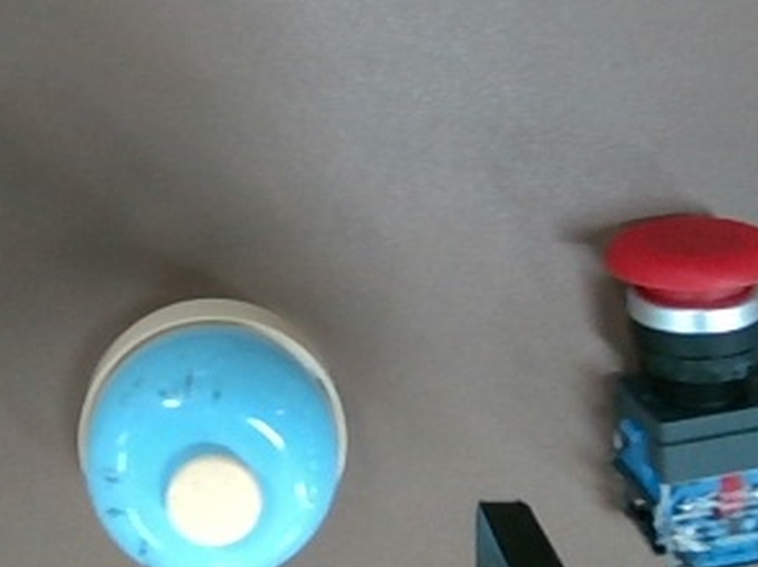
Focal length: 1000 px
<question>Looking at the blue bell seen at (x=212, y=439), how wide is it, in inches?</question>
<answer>Maybe 2.5 inches.</answer>
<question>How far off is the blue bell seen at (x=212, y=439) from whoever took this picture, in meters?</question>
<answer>I'd estimate 0.212 meters.</answer>
